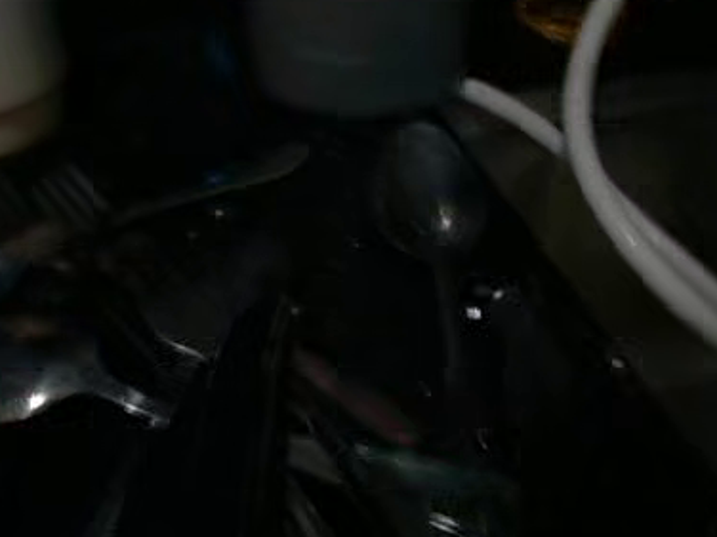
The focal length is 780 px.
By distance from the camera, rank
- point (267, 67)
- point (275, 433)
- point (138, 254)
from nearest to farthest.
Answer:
point (275, 433), point (138, 254), point (267, 67)

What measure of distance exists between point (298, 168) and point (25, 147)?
121 millimetres

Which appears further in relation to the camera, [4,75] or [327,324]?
[4,75]

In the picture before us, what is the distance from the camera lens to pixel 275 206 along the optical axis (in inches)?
11.46

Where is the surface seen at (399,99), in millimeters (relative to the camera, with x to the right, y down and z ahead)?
(18, -76, 345)

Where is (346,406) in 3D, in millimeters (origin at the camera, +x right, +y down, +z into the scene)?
(-3, 37, 215)

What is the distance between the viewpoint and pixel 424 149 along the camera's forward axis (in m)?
0.290

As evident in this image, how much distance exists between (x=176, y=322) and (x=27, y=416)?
4.9 centimetres

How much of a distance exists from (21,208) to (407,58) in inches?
6.67

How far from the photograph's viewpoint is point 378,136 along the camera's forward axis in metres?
0.339

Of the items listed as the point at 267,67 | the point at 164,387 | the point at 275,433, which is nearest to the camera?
the point at 275,433

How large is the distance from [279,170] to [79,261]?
8.9cm

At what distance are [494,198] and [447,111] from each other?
0.284ft

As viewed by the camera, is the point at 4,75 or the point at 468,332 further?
the point at 4,75

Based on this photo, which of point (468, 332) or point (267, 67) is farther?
point (267, 67)

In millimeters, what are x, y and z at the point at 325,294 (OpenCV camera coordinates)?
(-11, 8, 252)

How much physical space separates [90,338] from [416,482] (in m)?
0.111

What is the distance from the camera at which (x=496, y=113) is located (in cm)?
37.6

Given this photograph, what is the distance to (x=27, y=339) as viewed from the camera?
0.231m

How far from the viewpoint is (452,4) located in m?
0.332

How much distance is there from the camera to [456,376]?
8.88 inches

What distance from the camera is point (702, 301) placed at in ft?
0.923

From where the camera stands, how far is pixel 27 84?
31.5 centimetres
